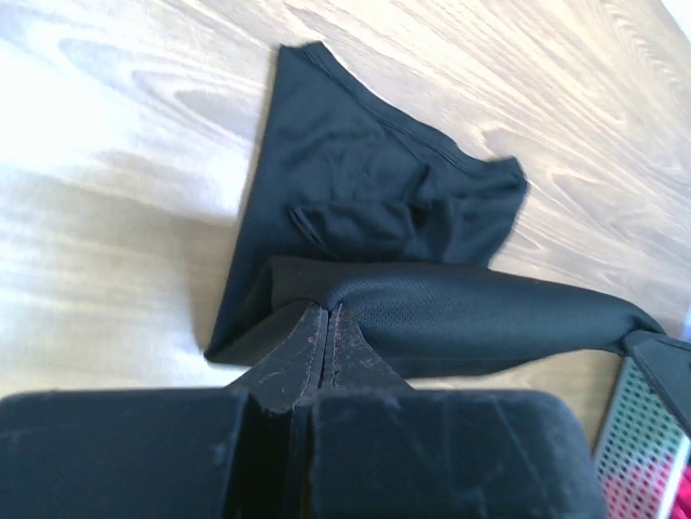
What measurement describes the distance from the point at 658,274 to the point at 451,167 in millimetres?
422

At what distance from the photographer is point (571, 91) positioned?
0.409 meters

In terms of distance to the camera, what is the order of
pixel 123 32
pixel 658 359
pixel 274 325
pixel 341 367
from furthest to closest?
pixel 658 359 > pixel 123 32 > pixel 274 325 > pixel 341 367

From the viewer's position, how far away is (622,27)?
430mm

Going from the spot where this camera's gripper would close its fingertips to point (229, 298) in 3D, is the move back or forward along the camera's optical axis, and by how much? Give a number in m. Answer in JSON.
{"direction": "forward", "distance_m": 0.122}

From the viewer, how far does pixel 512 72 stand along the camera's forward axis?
0.363 metres

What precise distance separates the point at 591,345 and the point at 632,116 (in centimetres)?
35.2

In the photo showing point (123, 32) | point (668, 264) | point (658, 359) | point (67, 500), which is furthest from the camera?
point (668, 264)

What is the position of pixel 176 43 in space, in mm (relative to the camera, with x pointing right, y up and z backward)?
(-95, 122, -230)

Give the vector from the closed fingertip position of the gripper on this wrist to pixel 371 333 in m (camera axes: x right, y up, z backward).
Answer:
(0.015, -0.010, -0.015)

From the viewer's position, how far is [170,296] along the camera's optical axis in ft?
0.839

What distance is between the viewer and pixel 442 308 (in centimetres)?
18.0

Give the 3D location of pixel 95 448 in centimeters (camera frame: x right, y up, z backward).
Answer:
(-1.9, -1.4, -3.2)

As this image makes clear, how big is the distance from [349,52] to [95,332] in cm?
23.6

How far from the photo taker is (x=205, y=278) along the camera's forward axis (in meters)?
0.265

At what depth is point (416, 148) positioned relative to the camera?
1.067 ft

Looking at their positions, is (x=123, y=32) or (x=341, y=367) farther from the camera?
(x=123, y=32)

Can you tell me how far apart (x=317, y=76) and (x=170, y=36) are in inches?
3.54

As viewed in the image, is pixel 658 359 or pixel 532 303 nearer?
pixel 532 303

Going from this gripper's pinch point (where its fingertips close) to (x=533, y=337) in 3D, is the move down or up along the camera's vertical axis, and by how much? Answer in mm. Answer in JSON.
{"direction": "down", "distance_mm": 21}

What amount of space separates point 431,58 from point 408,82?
1.11 inches

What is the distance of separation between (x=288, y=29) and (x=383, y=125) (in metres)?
0.090

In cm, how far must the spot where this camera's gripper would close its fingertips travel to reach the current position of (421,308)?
4.3

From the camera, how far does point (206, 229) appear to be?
0.850 feet

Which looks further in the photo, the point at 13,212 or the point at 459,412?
the point at 13,212

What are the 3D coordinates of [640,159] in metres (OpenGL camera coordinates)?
(0.348, 0.126, -0.497)

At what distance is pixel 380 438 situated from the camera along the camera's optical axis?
3.2 cm
